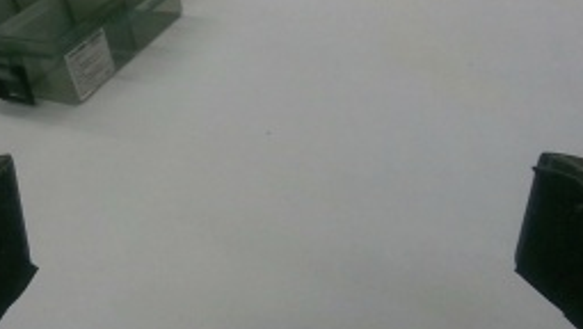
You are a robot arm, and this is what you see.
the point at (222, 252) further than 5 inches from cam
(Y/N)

Y

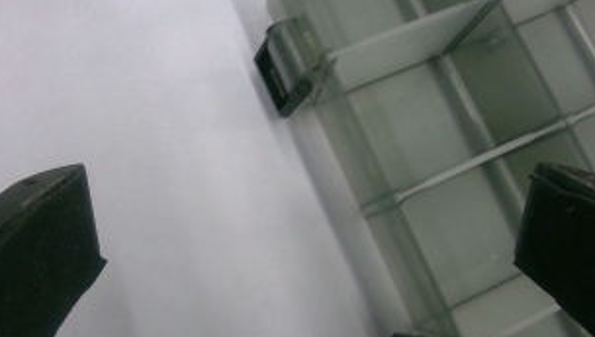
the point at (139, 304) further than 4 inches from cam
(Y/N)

Y

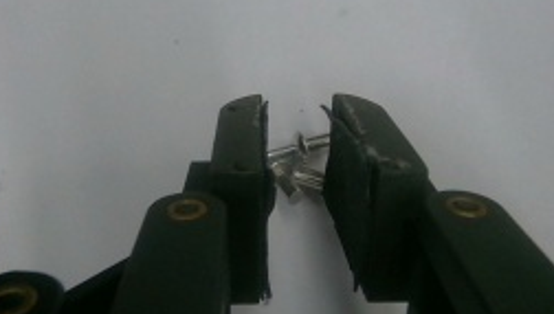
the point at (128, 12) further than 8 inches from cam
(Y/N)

N

